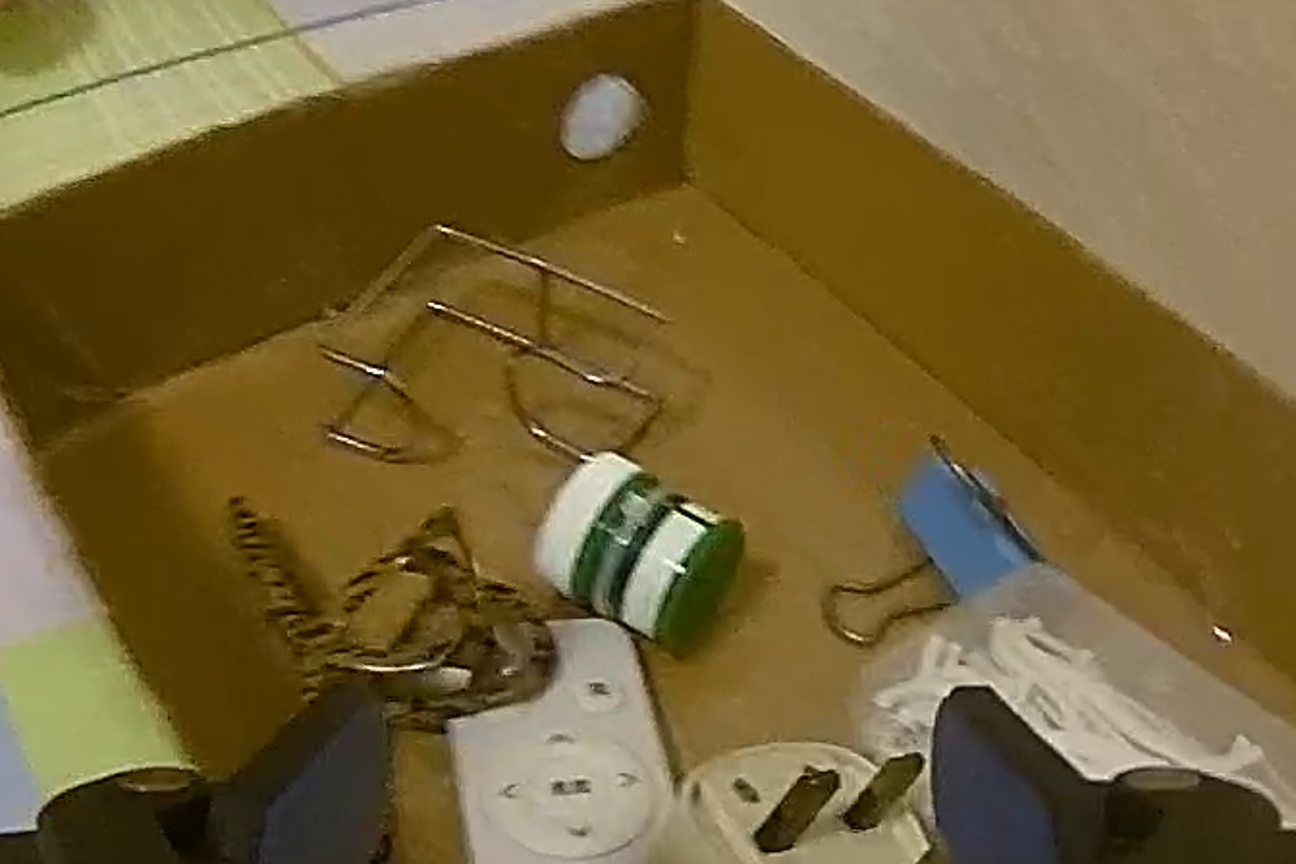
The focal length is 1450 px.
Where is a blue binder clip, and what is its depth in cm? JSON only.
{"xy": [947, 529], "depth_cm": 31.0}
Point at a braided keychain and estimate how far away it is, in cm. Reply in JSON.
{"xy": [398, 625], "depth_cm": 28.1}
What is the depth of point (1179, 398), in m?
0.30
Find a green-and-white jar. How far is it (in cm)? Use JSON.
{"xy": [643, 562], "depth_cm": 28.2}
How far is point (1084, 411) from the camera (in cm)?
32.3
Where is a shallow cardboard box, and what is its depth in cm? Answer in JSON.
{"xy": [321, 240], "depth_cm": 35.0}
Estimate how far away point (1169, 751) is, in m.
0.24
